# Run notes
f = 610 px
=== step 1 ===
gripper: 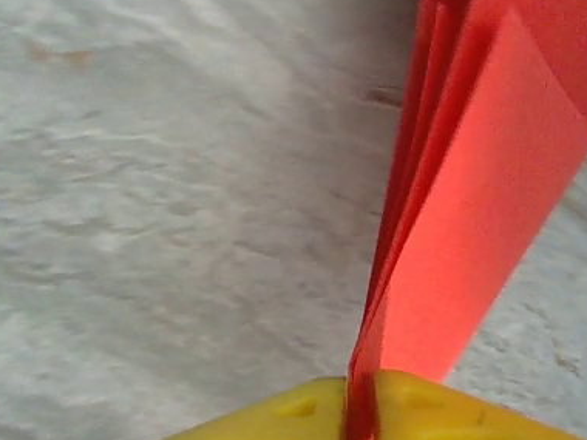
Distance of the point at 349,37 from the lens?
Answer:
About 14.0 cm
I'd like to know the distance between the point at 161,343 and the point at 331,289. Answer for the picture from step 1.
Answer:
About 4.1 cm
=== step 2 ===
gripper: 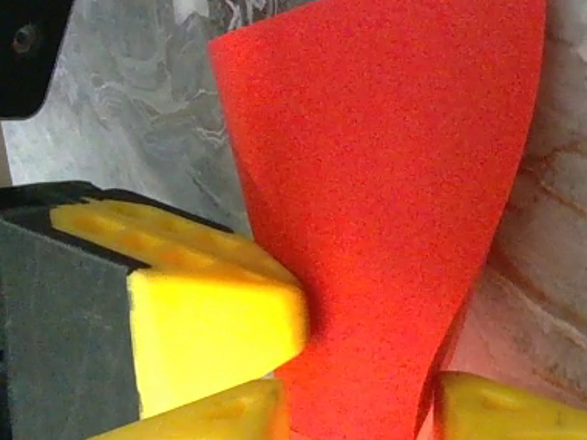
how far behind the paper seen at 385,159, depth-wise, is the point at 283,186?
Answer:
About 2.8 cm
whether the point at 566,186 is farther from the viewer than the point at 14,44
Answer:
No
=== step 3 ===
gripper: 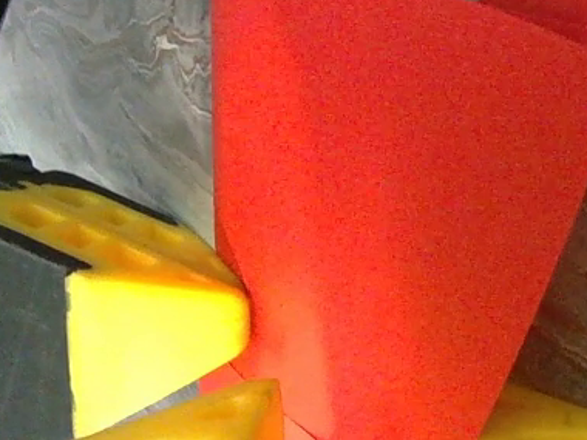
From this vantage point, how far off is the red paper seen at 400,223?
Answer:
About 9.1 cm
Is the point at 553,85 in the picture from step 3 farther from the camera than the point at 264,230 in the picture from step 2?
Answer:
No
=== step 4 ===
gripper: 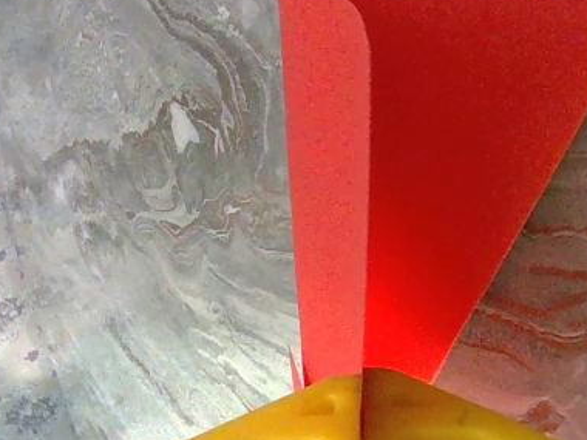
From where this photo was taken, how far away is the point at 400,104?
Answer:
About 8.7 cm
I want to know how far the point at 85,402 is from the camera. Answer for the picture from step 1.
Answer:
About 13.8 cm
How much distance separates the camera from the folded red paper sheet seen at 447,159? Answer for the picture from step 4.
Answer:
About 9.1 cm
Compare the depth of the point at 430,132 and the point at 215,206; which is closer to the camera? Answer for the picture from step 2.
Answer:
The point at 430,132
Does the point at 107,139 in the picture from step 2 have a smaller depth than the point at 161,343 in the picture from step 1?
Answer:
No
